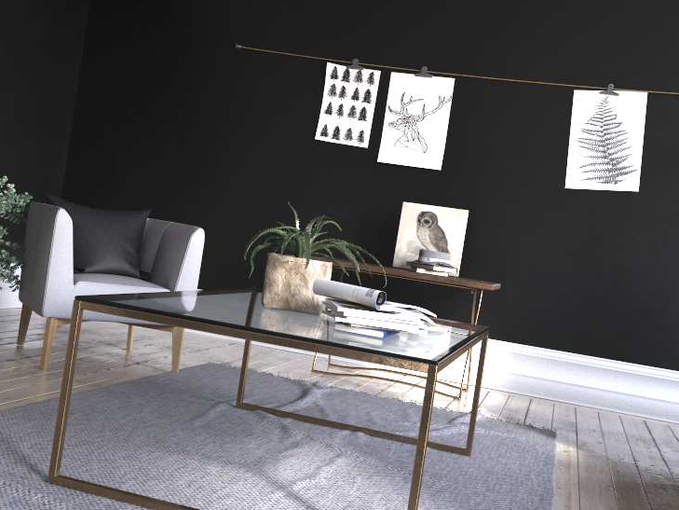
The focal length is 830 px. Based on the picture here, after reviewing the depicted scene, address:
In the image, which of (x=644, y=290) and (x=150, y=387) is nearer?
(x=150, y=387)

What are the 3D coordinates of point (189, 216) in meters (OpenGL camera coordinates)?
(-1.13, 0.29, -6.22)

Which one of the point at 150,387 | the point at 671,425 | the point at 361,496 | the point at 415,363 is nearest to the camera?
the point at 415,363

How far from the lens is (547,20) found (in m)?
5.54

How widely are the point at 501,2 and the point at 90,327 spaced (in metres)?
3.59

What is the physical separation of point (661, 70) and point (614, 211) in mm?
961

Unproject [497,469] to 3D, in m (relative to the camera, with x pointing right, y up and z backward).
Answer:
(0.65, -0.88, -3.39)

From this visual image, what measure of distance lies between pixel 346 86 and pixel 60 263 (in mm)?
2642

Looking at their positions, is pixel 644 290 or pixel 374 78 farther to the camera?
pixel 374 78

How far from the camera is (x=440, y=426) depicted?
4.02 metres

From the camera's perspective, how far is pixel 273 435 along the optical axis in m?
3.41

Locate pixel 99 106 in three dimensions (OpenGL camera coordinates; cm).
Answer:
(-187, 116, -645)

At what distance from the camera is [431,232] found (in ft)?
17.8

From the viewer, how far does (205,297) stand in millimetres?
2975

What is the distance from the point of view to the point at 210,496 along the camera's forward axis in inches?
100

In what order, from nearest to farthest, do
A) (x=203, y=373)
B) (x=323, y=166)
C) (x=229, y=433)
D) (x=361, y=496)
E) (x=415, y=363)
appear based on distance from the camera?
(x=415, y=363), (x=361, y=496), (x=229, y=433), (x=203, y=373), (x=323, y=166)

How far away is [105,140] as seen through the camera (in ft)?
21.1

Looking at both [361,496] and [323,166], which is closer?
[361,496]

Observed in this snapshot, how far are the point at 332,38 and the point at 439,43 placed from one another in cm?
78

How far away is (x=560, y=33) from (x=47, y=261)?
3598 millimetres

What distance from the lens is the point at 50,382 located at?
3.82 metres

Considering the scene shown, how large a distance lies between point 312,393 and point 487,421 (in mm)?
936

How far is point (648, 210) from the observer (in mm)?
5342
